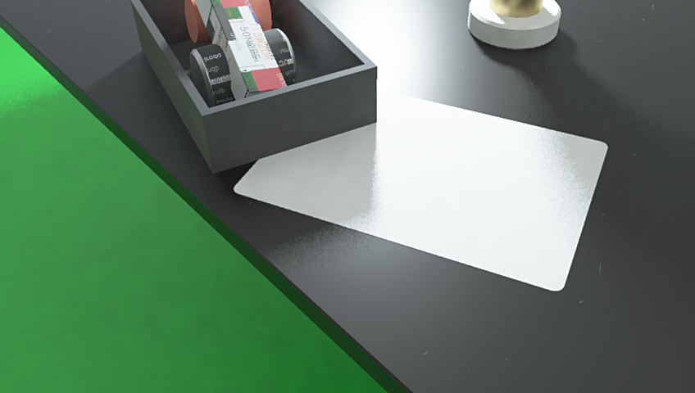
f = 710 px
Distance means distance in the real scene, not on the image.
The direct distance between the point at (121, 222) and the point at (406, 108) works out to 96cm.
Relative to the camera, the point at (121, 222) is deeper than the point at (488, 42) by 64cm.
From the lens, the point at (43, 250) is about 153cm away.
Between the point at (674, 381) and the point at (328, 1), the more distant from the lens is the point at (328, 1).
